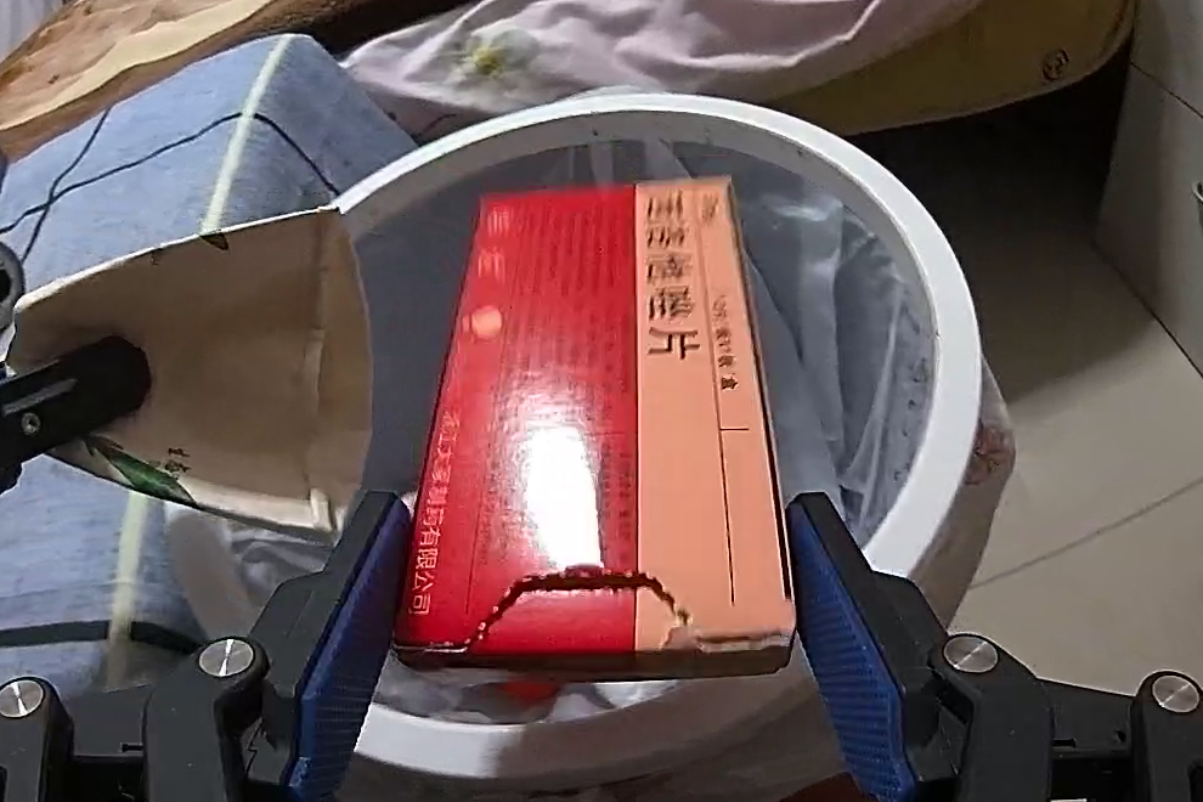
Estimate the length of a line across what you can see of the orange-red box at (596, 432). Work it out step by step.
Actual size ≈ 5.6 cm
Endpoints: (430, 441), (768, 424)
Apparent size = √((768 - 430)² + (441 - 424)²) = 338 px
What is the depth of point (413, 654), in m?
0.100
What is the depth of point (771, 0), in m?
0.542
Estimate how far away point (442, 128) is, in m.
0.578
